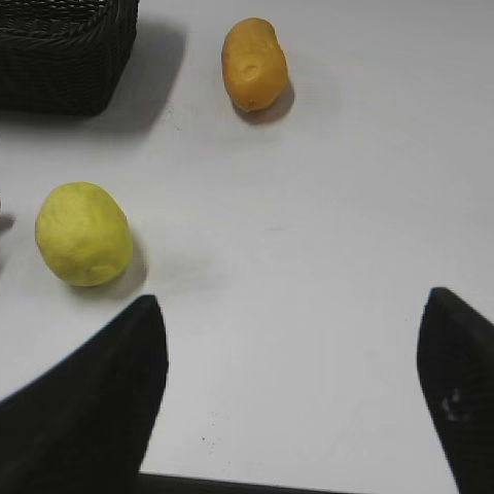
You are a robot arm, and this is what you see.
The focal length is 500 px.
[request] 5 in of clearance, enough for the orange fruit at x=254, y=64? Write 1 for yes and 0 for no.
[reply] 1
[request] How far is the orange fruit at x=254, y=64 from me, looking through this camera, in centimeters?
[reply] 45.7 cm.
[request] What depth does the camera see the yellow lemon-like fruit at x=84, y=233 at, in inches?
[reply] 13.1 in.
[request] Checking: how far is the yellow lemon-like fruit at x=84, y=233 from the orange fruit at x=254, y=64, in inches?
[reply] 8.7 in.
